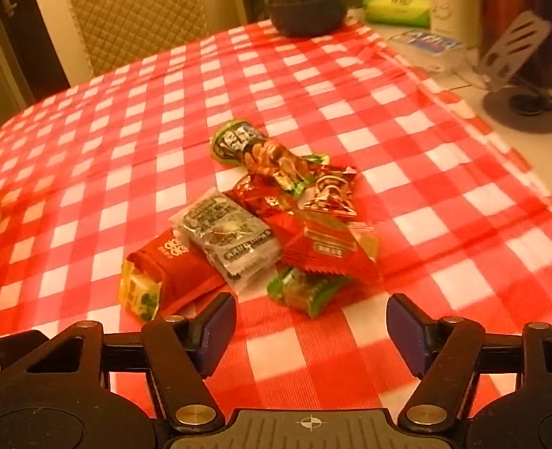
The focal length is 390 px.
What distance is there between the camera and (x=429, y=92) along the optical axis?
35.0 centimetres

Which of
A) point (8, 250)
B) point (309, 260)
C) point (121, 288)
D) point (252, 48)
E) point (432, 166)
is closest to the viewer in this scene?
point (309, 260)

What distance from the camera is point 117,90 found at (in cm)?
55.2

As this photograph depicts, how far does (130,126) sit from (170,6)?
864 mm

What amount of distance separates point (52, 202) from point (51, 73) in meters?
3.172

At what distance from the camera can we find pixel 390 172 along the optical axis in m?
0.288

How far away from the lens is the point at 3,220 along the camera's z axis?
0.375 m

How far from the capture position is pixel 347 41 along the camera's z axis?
0.494m

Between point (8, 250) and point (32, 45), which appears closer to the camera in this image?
point (8, 250)

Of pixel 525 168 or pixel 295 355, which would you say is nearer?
pixel 295 355

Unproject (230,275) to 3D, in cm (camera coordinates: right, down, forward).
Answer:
(-2.8, 3.2, 24.4)

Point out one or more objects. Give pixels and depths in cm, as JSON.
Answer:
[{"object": "green sweet", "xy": [307, 290], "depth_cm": 21.1}]

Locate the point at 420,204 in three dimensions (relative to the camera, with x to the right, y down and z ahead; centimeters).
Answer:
(9.9, -1.3, 25.8)

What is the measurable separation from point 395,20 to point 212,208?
455 mm

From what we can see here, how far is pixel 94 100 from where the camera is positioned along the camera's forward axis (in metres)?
0.547

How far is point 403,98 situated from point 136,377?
32.9 cm

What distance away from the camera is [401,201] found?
0.865ft

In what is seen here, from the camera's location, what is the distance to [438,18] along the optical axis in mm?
425
